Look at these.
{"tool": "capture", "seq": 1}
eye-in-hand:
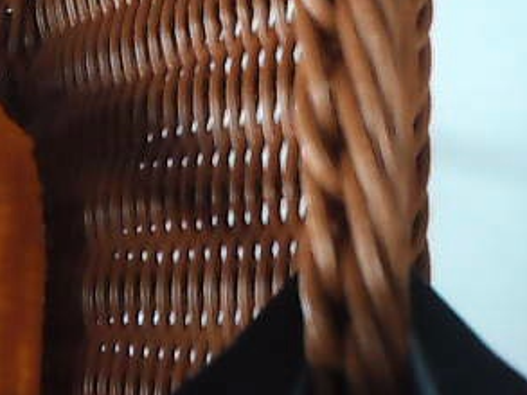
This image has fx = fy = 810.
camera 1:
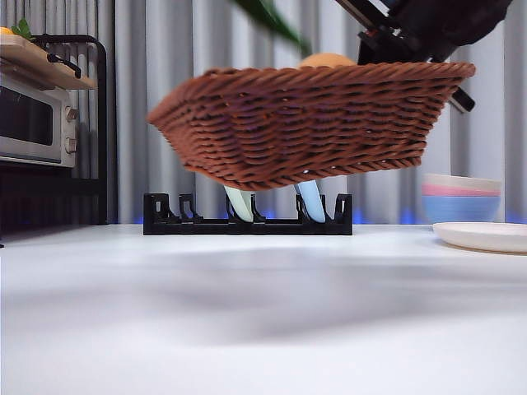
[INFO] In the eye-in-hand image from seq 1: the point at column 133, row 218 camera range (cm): 21.3
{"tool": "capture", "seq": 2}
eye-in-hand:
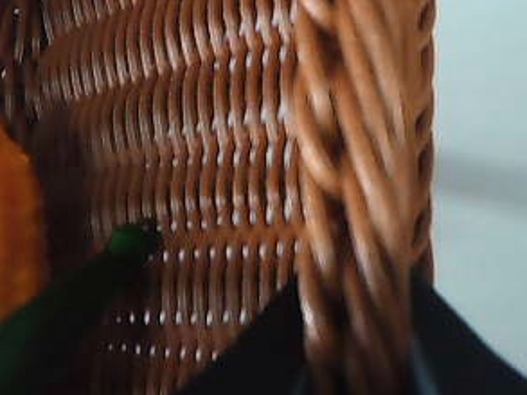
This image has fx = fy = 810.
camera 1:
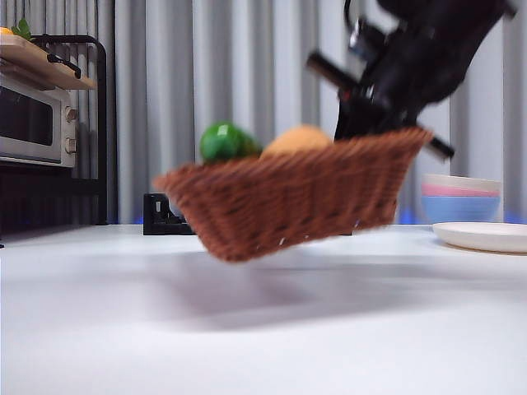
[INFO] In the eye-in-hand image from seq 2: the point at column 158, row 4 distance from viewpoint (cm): 20.8
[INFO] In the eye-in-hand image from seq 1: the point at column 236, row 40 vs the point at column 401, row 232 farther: point at column 236, row 40
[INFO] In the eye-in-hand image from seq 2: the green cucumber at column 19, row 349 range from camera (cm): 16.4
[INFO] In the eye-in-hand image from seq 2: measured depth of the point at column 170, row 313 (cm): 20.0
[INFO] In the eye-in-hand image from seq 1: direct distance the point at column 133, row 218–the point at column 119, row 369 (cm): 3.7
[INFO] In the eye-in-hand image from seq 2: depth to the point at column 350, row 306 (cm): 10.0
